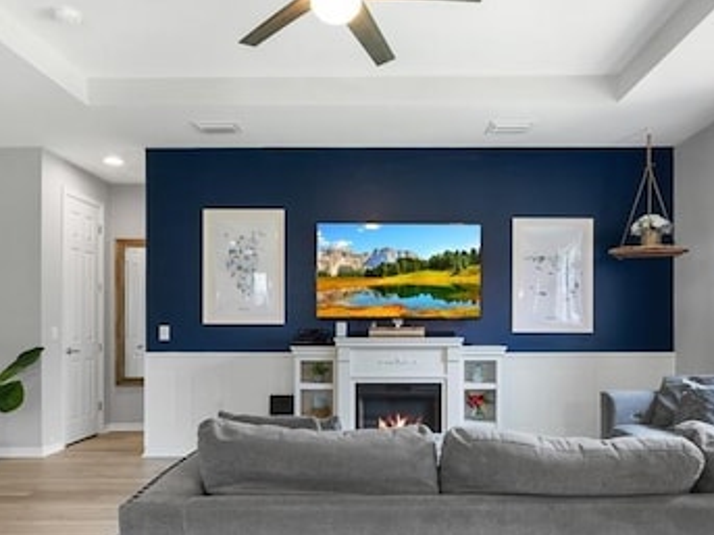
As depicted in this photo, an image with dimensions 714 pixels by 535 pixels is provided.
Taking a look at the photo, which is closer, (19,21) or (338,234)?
(19,21)

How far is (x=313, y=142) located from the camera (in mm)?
5426

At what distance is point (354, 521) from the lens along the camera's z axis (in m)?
1.60

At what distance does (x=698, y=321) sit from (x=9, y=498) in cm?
533

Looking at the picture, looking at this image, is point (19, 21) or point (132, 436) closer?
point (19, 21)

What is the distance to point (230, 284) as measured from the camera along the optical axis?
5.49m

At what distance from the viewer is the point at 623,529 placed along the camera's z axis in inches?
61.7

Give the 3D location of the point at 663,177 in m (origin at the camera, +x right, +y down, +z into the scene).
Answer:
(2.74, -0.78, 5.45)

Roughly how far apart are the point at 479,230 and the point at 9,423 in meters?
4.48

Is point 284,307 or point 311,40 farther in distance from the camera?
point 284,307

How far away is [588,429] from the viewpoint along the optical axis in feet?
17.1

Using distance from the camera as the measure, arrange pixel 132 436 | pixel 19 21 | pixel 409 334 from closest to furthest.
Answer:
pixel 19 21
pixel 409 334
pixel 132 436

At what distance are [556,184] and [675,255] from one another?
118 centimetres

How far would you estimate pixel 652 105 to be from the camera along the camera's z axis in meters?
4.40

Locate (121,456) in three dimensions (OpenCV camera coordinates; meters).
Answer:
(-2.05, 1.68, 5.35)

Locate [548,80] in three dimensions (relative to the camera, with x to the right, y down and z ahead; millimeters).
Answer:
(1367, -1312, 4426)

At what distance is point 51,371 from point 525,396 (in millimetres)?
4254

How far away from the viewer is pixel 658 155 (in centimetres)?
548

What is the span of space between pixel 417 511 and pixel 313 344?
3588mm

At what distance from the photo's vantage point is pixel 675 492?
1.62m

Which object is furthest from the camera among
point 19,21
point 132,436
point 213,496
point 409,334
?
point 132,436

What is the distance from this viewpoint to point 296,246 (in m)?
5.49

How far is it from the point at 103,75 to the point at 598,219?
4.14 meters
